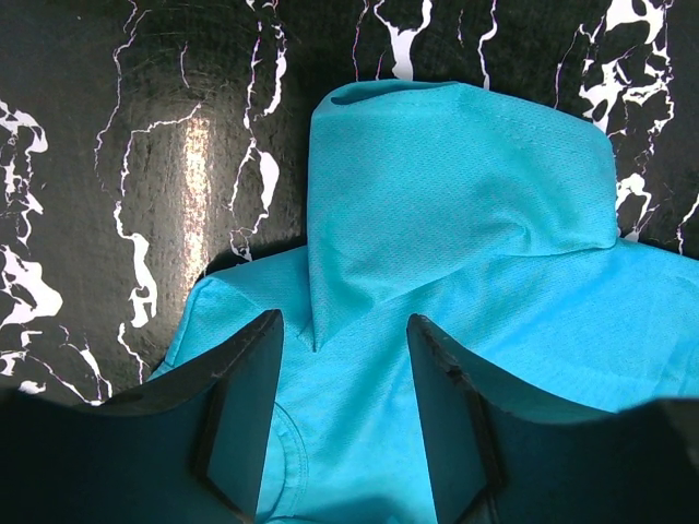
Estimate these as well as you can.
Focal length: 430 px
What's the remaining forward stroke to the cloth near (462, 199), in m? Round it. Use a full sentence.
Moving straight along its axis, the tool tip reaches the level of the cloth near (462, 199) after 0.07 m.
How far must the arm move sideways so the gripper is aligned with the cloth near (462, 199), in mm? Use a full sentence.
Lining my fingers up with the cloth near (462, 199) takes a sideways move of 54 mm right.
